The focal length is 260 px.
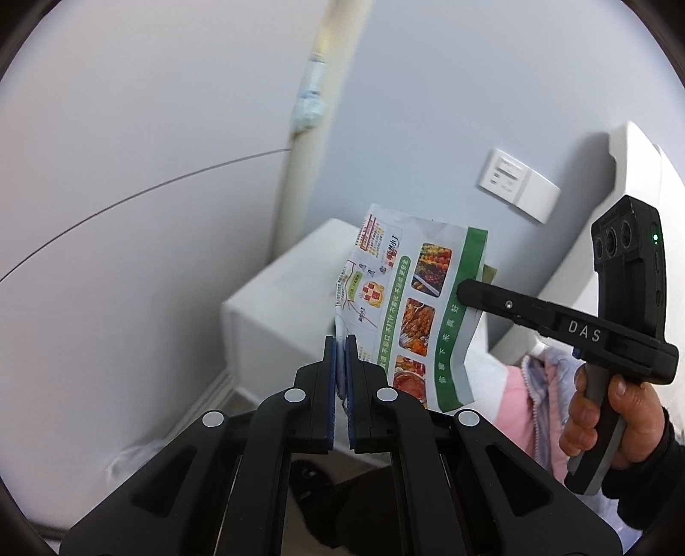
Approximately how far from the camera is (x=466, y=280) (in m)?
0.161

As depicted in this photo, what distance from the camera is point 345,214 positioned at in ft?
1.961

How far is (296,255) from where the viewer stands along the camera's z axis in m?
0.435

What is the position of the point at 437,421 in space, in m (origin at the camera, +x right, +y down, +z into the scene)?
(0.030, 0.044, 0.070)

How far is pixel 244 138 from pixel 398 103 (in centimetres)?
30.2

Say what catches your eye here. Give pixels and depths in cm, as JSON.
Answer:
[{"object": "wall socket", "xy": [518, 193], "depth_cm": 42.1}, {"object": "nightstand", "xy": [278, 308], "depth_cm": 33.7}, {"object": "printed leaflet", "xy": [407, 300], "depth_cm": 16.3}]

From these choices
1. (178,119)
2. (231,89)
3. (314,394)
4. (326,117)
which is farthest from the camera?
(326,117)

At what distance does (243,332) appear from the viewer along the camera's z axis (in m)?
0.342

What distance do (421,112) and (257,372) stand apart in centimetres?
55.9

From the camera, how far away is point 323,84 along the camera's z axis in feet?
1.379

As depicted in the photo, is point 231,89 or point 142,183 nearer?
point 142,183

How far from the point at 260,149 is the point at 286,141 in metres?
0.081

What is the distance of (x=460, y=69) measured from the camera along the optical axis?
0.342m

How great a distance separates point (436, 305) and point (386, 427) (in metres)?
0.107

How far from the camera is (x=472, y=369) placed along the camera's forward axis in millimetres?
314

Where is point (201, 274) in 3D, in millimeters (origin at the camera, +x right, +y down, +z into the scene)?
(-238, -8, 409)

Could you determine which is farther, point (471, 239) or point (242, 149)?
point (242, 149)

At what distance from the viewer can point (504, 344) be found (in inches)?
20.90
